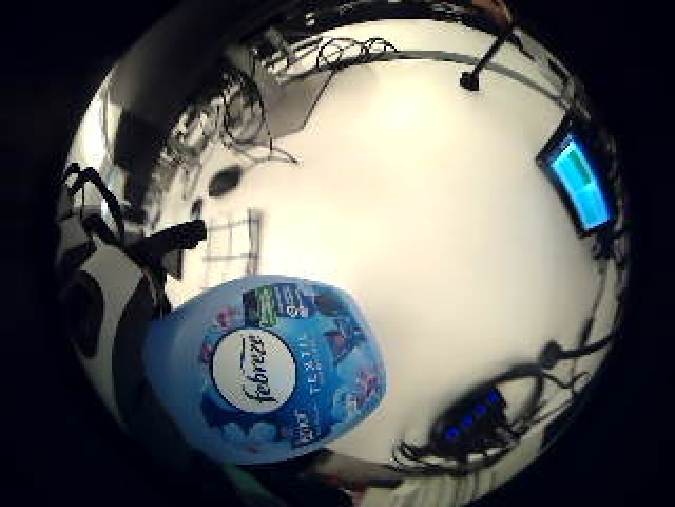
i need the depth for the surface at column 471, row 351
4.0 inches
